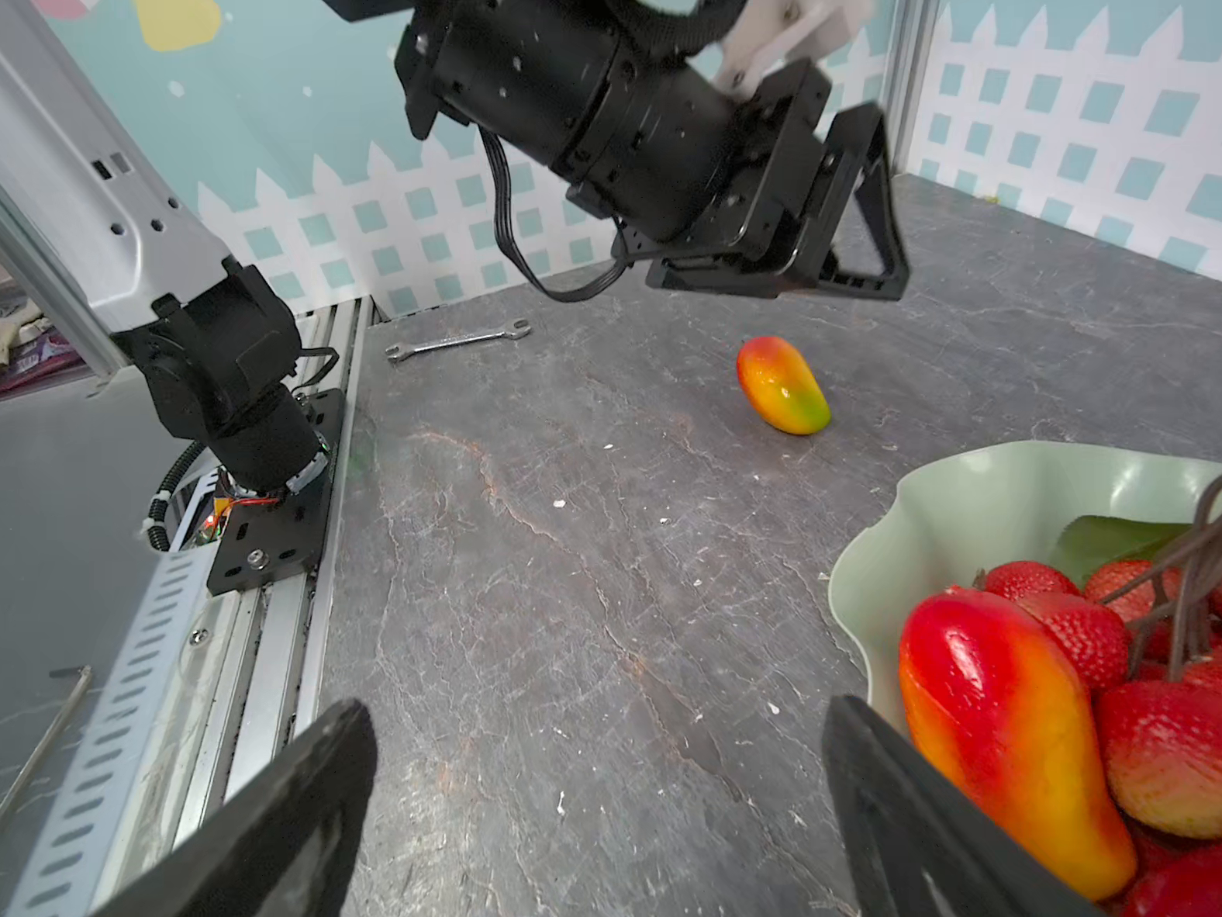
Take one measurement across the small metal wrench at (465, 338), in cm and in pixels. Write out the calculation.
Real span ≈ 15.1 cm
Edges: (386, 355), (530, 326)
Span in the image = √((530 − 386)² + (355 − 326)²) = 147 px
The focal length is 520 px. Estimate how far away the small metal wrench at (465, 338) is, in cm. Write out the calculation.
Depth = focal length × real span / span in the image = 520 × 15.1 / 147 = 53.4 cm
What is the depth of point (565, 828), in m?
0.221
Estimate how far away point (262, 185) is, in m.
0.570
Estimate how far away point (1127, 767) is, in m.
0.150
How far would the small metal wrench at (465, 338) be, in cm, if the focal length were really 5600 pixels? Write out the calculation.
Depth = focal length × real span / span in the image = 5600 × 15.1 / 147 = 575.2 cm
